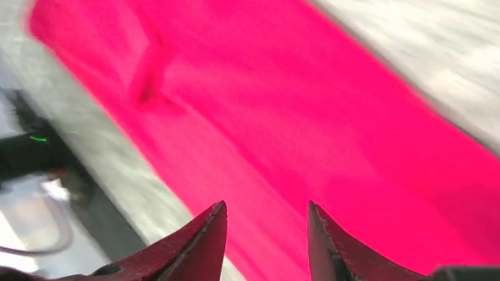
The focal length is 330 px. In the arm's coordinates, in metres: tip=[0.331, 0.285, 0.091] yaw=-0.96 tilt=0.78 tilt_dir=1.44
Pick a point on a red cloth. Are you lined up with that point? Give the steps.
Red cloth: at (250, 102)
Spot straight below the gripper: (341, 162)
Error right in the picture ≈ -0.070 m
Error up in the picture ≈ 0.029 m
Picture right, in the arm's axes = (cos(yaw), sin(yaw)) = (cos(-0.96), sin(-0.96)) = (0.574, -0.819)
Picture up, in the arm's axes = (-sin(yaw), cos(yaw)) = (0.819, 0.574)
Move = error right · picture right + error up · picture up = -0.070 · (0.574, -0.819) + 0.029 · (0.819, 0.574) = (-0.016, 0.074) m
New position = tip + move = (0.331, 0.285) + (-0.016, 0.074) = (0.315, 0.359) m
Length of the move = √((-0.016)² + 0.074²) = 0.076 m
Lined up (within 0.02 m)? 0.076 ≥ 0.02, so no
